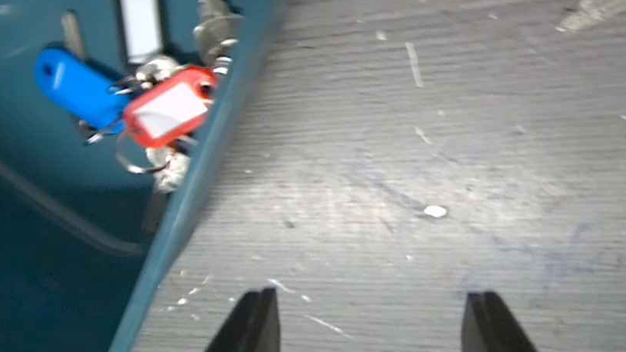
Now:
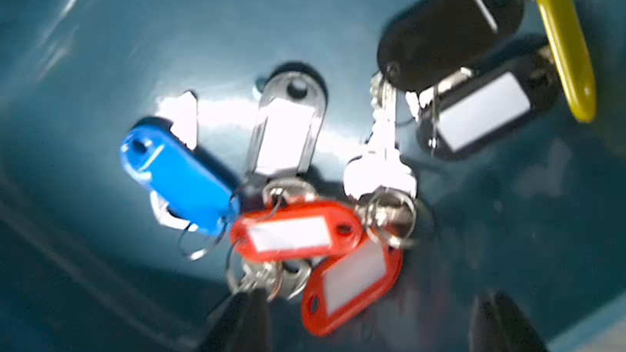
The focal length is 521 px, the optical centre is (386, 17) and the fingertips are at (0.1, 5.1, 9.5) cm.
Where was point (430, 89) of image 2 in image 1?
out of view
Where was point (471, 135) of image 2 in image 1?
out of view
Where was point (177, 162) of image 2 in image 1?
[76, 75]
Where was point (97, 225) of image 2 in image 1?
[42, 163]
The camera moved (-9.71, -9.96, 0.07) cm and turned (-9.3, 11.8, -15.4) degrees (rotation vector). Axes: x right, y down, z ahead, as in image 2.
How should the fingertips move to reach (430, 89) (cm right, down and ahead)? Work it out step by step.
Same point in image 1: out of view, so can't triangulate
Depth: about 17.0 cm
Right of the camera: about 1.4 cm
Down from the camera: about 2.2 cm
Offset = (right, down, depth) - fingertips = (1.4, 2.2, 17.0) - (0.1, 5.1, 9.5) = (1.3, -2.9, 7.5) cm
Between the fingers? no
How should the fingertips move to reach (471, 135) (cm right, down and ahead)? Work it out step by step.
Same point in image 1: out of view, so can't triangulate
Depth: about 17.0 cm
Right of the camera: about 2.8 cm
Down from the camera: about 3.6 cm
Offset = (right, down, depth) - fingertips = (2.8, 3.6, 17.0) - (0.1, 5.1, 9.5) = (2.7, -1.5, 7.5) cm
Between the fingers? no
